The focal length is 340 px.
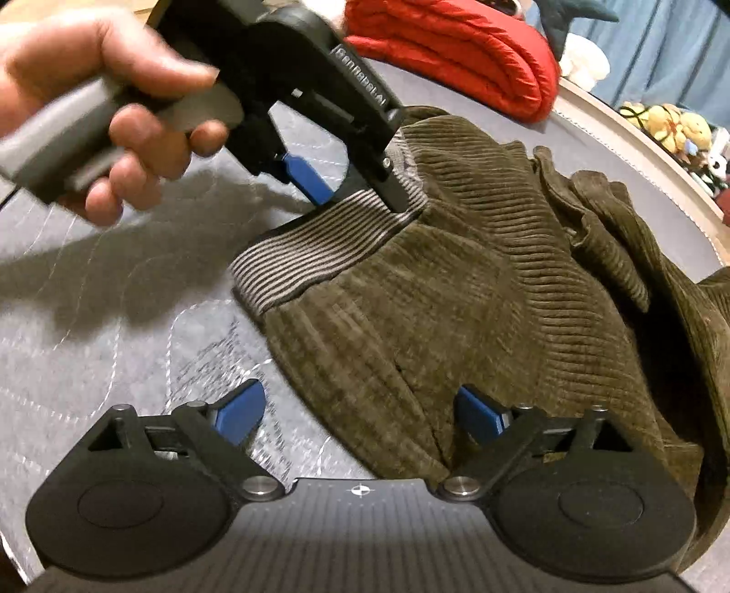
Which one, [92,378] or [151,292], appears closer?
[92,378]

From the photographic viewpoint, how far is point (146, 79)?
0.11 meters

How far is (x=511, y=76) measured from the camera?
0.62 meters

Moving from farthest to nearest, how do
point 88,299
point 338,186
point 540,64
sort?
1. point 540,64
2. point 338,186
3. point 88,299

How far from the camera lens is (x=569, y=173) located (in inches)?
22.84

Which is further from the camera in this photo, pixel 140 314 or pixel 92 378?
pixel 140 314

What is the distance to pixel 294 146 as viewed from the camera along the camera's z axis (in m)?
0.37

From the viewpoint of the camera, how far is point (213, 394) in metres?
0.17

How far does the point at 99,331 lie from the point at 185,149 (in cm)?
12.8

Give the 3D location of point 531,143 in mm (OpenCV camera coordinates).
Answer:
(361, -371, 629)

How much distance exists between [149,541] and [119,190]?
0.15 meters

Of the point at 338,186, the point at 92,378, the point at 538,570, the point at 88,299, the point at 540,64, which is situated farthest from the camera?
the point at 540,64

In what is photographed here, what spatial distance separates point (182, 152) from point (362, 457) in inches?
7.07

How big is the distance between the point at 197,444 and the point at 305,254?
0.539 ft

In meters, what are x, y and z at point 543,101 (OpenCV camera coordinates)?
(0.436, -0.519, 0.653)

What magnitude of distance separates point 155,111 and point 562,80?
4.534ft

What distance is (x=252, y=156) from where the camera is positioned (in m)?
0.24

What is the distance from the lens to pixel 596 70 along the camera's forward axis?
859 millimetres

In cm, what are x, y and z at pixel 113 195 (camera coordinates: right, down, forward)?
(-12.1, -5.6, 12.6)

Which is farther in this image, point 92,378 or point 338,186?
point 338,186

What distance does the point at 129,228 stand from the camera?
0.23 m

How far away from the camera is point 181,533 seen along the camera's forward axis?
4.2 cm

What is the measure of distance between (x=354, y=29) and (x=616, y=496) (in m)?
1.11
